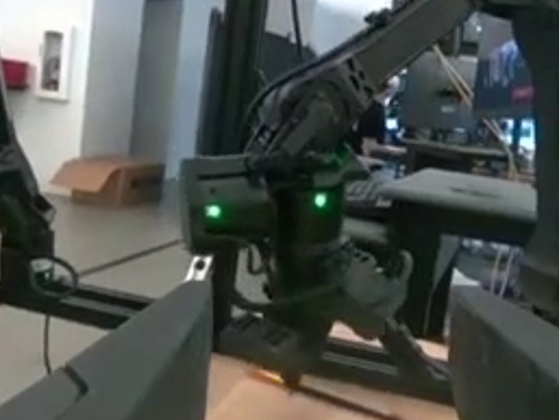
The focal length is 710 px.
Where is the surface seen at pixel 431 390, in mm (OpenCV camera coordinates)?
(147, 174, 687)

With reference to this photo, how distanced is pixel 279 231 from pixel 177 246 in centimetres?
395.7

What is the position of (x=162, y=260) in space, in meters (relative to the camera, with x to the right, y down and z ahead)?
(-0.687, 0.289, 4.135)

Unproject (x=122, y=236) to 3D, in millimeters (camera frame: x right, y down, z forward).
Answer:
(-1022, 167, 4601)

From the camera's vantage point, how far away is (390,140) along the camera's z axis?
3.664 m

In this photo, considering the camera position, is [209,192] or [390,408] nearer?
[209,192]

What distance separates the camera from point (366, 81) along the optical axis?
56.3cm

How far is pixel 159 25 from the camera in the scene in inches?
231.80

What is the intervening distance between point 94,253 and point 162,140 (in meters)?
2.153

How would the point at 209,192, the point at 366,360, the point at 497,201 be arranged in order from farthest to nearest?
the point at 497,201
the point at 366,360
the point at 209,192

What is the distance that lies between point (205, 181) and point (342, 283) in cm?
14.3

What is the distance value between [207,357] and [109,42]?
5.825 metres

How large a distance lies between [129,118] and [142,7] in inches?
36.31

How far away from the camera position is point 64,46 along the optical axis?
5.486m

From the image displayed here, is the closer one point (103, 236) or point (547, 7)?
point (547, 7)

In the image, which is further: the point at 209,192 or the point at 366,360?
the point at 366,360

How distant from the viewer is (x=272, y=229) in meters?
0.573

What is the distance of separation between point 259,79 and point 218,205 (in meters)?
0.213

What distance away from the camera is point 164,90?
599.7 centimetres

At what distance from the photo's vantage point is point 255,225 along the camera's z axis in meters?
0.561

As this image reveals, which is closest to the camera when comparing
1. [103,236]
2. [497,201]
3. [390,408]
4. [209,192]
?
[209,192]

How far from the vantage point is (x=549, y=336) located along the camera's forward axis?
0.086 meters

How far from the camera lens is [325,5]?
17.877 feet
